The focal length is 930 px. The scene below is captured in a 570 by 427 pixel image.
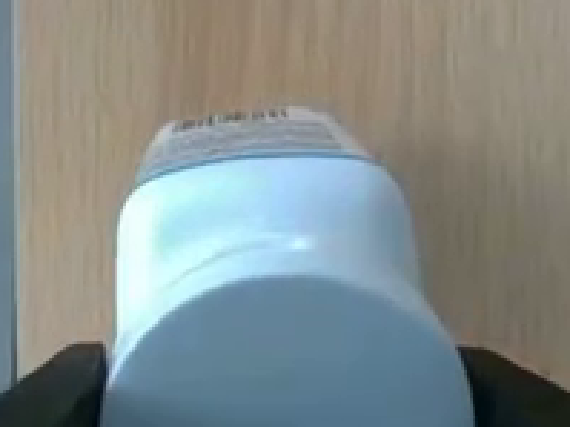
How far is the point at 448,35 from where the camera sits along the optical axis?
0.174 m

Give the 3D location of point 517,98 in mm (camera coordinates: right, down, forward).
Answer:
(41, -21, 172)

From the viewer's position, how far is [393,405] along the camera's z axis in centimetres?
9.1

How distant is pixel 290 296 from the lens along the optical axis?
8.9 centimetres

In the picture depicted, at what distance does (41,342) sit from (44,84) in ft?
0.175

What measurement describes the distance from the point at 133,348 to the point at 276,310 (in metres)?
0.015

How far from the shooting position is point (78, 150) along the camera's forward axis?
18.8 cm

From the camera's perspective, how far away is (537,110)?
0.560 ft

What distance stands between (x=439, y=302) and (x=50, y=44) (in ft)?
0.308

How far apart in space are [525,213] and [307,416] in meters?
0.092

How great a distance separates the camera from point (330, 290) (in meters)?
0.089

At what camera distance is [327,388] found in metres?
0.090

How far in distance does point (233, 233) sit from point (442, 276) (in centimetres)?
7.8

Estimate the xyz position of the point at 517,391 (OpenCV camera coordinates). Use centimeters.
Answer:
(2.3, 1.8, 9.4)

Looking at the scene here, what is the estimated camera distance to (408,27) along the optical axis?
0.576ft

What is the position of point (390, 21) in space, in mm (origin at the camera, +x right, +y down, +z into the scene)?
(19, -36, 176)

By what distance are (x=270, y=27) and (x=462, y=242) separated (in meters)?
0.055

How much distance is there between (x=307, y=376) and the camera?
3.55 inches
